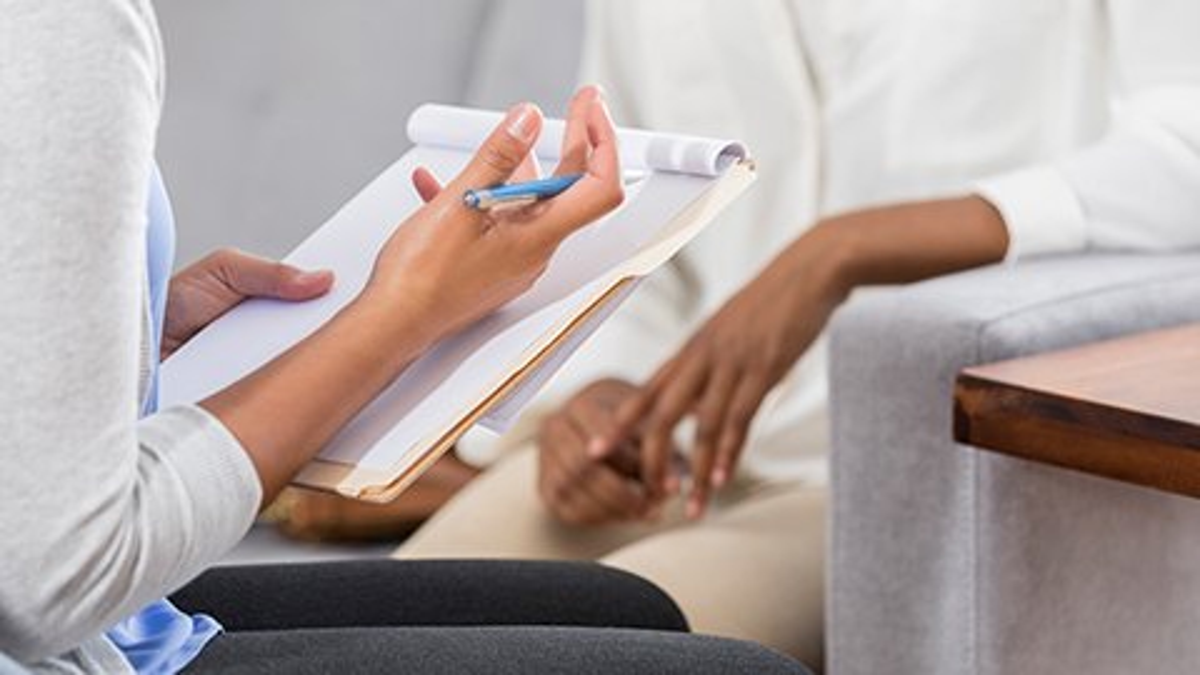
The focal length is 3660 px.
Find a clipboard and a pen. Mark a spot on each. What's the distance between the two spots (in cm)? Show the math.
Clipboard: pixel (501, 336), depth ~ 192.1 cm
Pen: pixel (526, 191), depth ~ 188.7 cm
Gap across the image ~ 7.6 cm
Depth gap = 192.1 - 188.7 = 3.4 cm
Straight-line distance = sqrt(gap across the image**2 + depth gap**2) = sqrt(7.6**2 + 3.4**2) = 8.3 cm
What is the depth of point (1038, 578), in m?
2.416
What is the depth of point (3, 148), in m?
1.659
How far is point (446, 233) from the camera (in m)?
1.866
